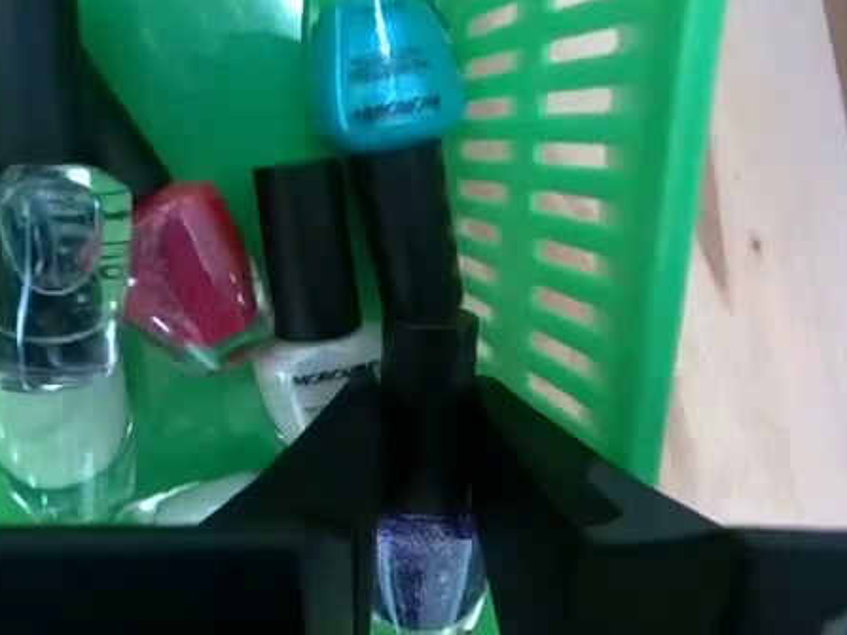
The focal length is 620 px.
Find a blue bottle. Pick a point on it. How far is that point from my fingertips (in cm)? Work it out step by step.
Where the fingertips would meet: pixel (427, 403), depth ≈ 10.9 cm
Blue bottle: pixel (385, 69), depth ≈ 9.4 cm
Ahead = object depth - fingertip depth = 9.4 - 10.9 = -1.5 cm
Right of the fingertips ≈ -0.8 cm
Down from the fingertips ≈ -5.4 cm
Distance = sqrt(ahead^2 + right^2 + down^2) = sqrt((-1.5)^2 + (-0.8)^2 + (-5.4)^2) = 5.7 cm
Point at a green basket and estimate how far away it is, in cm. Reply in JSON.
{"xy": [582, 27], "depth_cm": 8.0}
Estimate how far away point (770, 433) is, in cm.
14.8
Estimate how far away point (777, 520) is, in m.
0.155
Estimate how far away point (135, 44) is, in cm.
10.5
